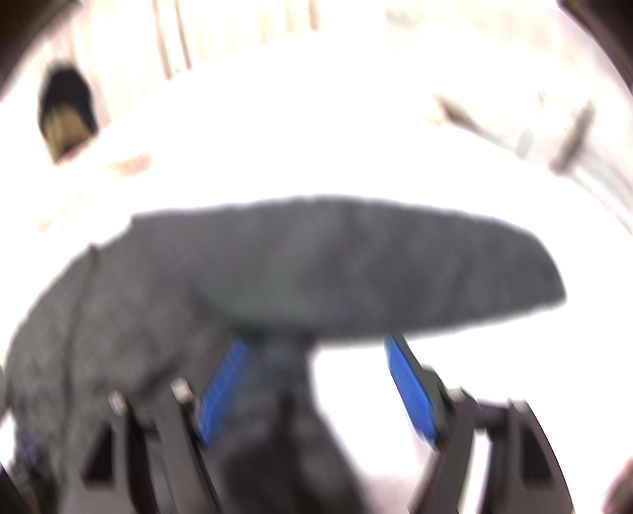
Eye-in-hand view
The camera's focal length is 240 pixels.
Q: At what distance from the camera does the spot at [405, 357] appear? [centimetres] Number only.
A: 9.3
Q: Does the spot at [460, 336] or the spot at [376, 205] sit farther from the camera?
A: spot at [376, 205]
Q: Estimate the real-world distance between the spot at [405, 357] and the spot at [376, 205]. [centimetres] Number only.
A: 26.5
